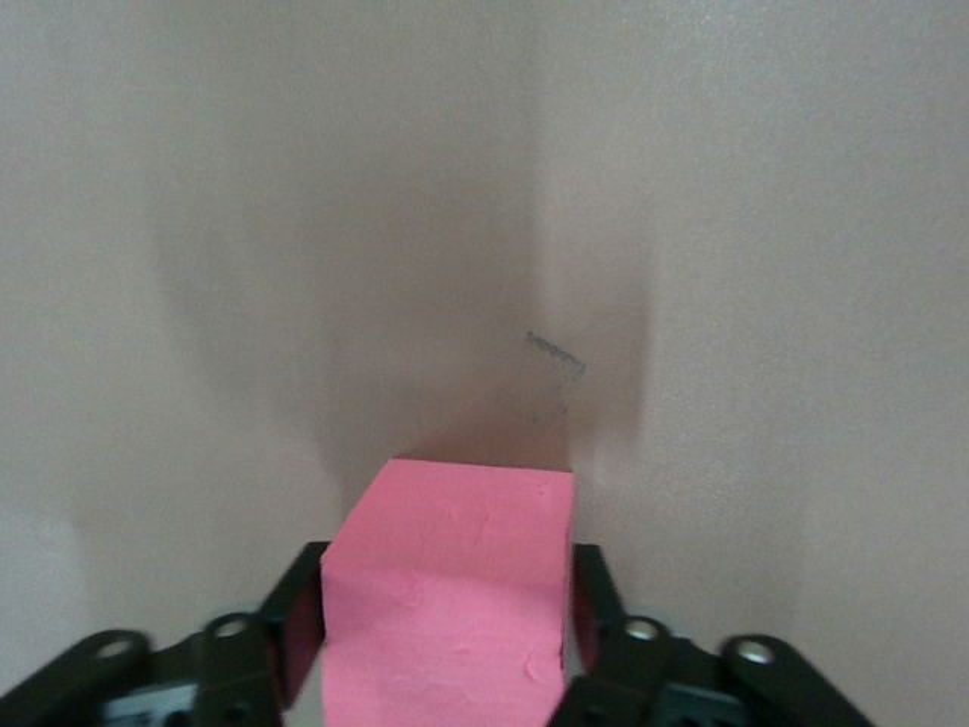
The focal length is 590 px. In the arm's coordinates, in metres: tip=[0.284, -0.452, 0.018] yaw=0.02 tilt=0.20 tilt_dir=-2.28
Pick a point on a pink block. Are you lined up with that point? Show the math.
Pink block: pixel (445, 568)
Where the gripper would land: (452, 592)
Gap right in the image: about 0.005 m
Gap up in the image: about 0.025 m
Image right, in the arm's axes = (cos(yaw), sin(yaw)) = (cos(0.02), sin(0.02)) = (1.000, 0.020)
Image up, in the arm's axes = (-sin(yaw), cos(yaw)) = (-0.020, 1.000)
Move = gap right * image right + gap up * image up = 0.005 * (1.000, 0.020) + 0.025 * (-0.020, 1.000) = (0.005, 0.025) m
New position = tip + move = (0.284, -0.452) + (0.005, 0.025) = (0.289, -0.427) m
Distance to move = sqrt(0.005^2 + 0.025^2) = 0.025 m
Lined up (within 0.02 m)? 0.025 >= 0.02, so no
